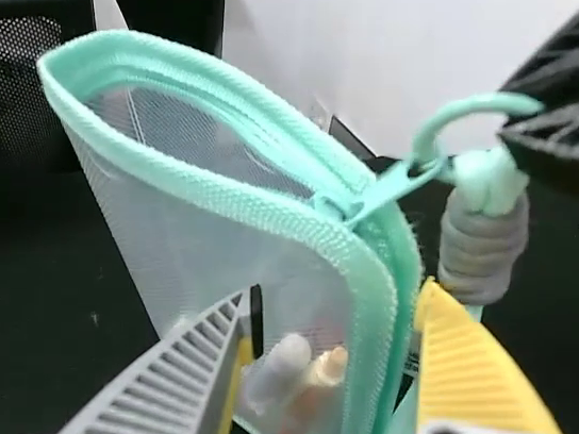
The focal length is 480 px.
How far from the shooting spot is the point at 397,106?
131.6 centimetres

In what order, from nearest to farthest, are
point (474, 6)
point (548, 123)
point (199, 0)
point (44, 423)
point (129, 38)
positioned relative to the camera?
point (548, 123)
point (129, 38)
point (44, 423)
point (474, 6)
point (199, 0)

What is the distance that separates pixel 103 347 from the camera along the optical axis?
1.010 feet

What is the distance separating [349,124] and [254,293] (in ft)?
4.932

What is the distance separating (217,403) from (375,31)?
137.8cm

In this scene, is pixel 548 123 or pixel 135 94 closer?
pixel 548 123

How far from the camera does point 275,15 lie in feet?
5.854

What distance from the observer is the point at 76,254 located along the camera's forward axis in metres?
0.370

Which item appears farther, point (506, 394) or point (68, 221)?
point (68, 221)

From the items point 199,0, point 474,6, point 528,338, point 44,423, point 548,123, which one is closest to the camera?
point 548,123

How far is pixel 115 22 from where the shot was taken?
0.596 metres

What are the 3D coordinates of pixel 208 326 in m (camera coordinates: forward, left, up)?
(0.103, 0.017, -0.023)

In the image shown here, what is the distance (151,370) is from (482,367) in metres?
0.061

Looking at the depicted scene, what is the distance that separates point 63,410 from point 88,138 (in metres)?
0.196

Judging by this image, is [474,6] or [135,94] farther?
[474,6]

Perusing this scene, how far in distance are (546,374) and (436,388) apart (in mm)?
303

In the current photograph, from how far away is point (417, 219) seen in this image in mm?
459

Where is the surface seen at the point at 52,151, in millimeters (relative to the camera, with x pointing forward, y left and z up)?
(594, 290, 80)

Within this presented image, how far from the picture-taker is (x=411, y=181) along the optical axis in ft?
0.334

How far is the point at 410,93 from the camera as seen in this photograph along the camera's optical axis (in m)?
1.251

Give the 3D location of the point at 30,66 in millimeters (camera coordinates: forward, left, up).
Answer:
(511, 274, 159)

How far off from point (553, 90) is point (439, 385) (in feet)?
0.173

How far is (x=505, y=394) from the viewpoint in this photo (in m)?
0.081
